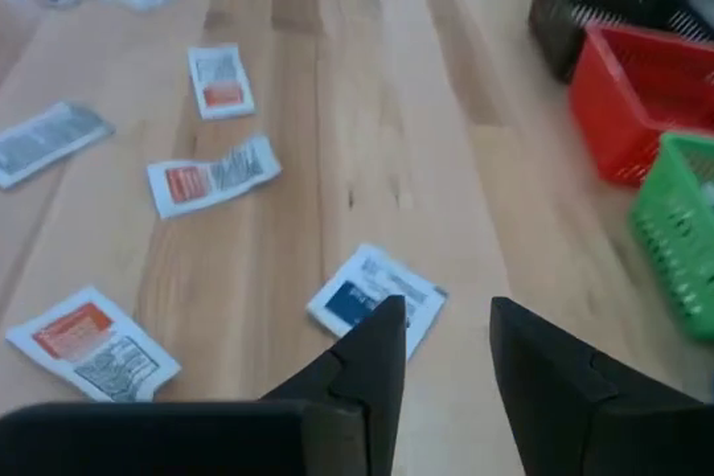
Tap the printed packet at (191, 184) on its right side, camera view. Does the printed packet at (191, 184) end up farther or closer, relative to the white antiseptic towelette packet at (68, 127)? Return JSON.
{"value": "closer"}
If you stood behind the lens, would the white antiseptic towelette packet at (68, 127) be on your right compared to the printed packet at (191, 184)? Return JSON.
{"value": "no"}
